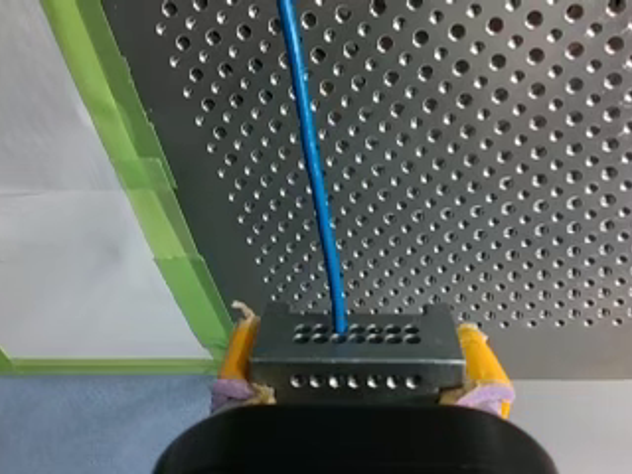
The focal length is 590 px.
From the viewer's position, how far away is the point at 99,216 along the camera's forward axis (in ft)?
1.571

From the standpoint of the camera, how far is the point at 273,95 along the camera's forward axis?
374mm

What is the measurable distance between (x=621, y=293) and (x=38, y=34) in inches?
16.70

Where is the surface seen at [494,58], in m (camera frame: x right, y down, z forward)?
(0.100, -0.100, 0.331)

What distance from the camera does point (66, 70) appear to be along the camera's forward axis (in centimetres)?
39.9

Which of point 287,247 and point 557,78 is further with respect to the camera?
point 287,247

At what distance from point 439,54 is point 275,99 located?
0.341ft

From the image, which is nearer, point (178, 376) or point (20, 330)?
point (20, 330)

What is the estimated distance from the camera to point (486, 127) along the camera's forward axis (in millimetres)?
355

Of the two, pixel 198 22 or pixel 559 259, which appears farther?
pixel 559 259

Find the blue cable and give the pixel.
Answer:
[315,178]

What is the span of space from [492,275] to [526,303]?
0.037 meters

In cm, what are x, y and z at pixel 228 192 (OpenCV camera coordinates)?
(-6.3, -3.2, 43.1)

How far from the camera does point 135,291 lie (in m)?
0.527

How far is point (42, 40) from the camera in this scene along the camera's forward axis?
390 millimetres

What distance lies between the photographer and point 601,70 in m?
0.319

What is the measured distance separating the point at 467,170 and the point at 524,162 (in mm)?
35

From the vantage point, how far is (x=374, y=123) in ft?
1.213

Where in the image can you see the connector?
[354, 346]
